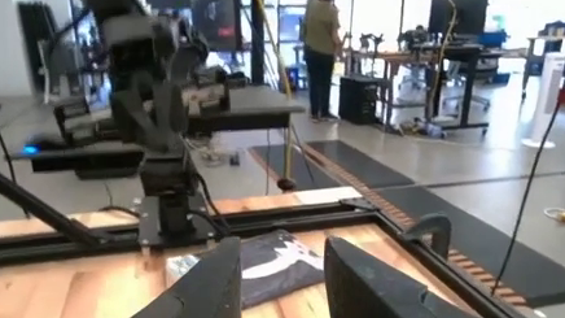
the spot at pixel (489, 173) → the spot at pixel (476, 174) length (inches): 4.8
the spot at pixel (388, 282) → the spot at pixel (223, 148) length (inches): 146.8
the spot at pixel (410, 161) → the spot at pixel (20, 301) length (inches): 137.8
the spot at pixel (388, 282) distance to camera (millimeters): 80
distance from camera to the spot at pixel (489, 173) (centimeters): 345.1
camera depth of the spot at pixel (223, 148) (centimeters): 376.5
